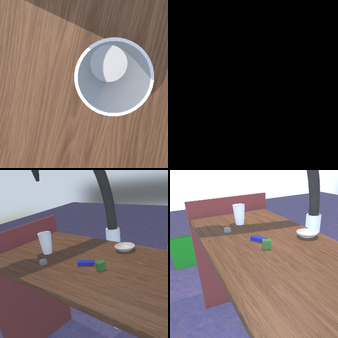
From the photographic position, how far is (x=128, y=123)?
0.464 meters

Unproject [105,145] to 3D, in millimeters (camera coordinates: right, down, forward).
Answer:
(25, 74, 468)

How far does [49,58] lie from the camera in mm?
453

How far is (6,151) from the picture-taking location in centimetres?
47.2

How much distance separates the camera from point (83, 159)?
472 mm

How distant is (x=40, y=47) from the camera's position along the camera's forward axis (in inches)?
17.74

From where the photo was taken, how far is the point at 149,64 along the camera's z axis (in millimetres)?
338

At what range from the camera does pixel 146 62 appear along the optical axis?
344 mm

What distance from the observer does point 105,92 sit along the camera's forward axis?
408 mm

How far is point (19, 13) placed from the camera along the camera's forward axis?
0.445 m
